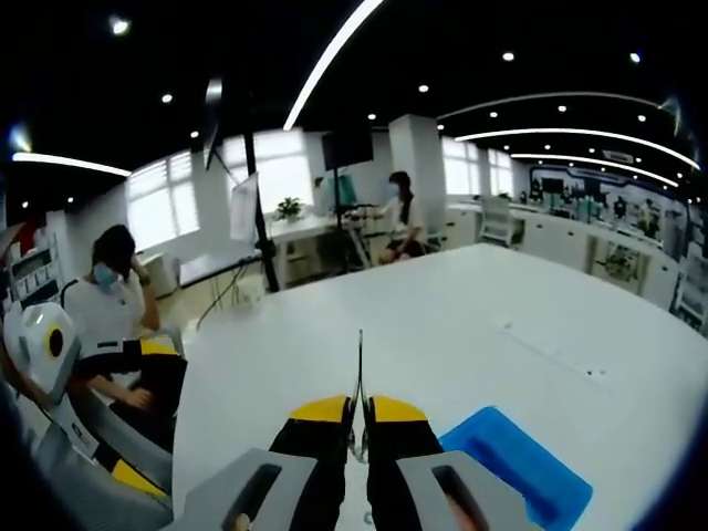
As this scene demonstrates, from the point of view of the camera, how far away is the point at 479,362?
1.028 ft

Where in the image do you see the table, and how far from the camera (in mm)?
(254, 365), 359 mm

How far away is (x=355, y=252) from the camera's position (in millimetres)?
2387

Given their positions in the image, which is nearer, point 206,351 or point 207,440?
point 207,440

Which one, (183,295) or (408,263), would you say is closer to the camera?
(408,263)

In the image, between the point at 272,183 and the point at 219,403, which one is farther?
the point at 272,183

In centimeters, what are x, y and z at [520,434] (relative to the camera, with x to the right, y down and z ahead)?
(15.2, 13.8, 14.4)

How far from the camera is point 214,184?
11.073ft

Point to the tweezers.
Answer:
(360, 371)

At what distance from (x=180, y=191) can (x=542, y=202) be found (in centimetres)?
708.3

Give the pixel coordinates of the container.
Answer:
(520,466)

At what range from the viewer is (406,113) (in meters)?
3.208

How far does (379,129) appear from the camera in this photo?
410.6cm

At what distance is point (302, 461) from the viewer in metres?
0.050

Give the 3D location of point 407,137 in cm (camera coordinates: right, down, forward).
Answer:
(88.9, -256.4, 343.9)

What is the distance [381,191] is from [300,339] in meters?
4.531

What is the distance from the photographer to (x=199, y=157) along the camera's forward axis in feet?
10.151

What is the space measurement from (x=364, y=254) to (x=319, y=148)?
287.2cm

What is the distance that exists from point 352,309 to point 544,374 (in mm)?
408

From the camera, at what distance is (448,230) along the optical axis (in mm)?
3125
